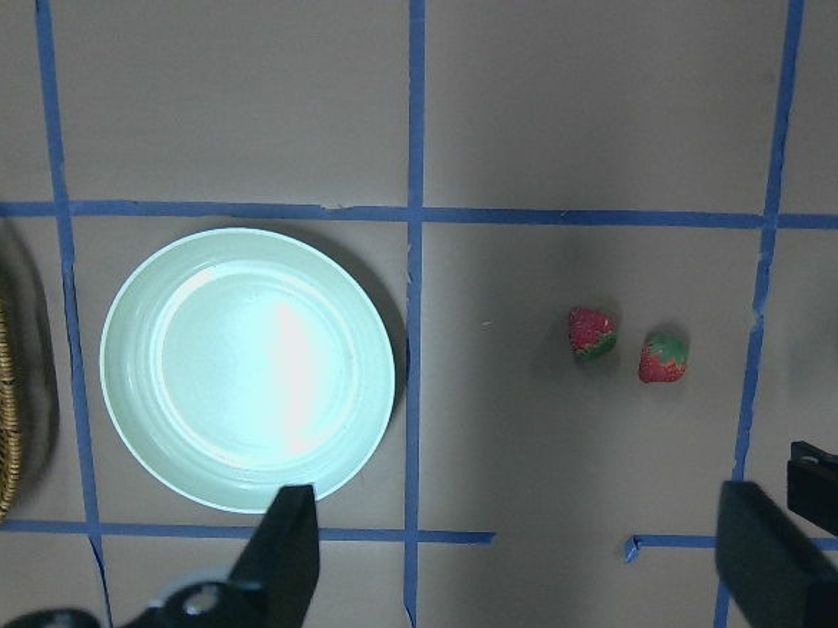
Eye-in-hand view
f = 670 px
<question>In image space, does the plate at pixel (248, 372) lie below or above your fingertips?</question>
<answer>Above</answer>
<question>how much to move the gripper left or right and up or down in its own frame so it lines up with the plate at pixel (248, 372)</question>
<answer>172mm left / 47mm down</answer>
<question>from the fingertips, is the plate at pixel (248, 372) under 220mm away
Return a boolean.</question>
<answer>False</answer>
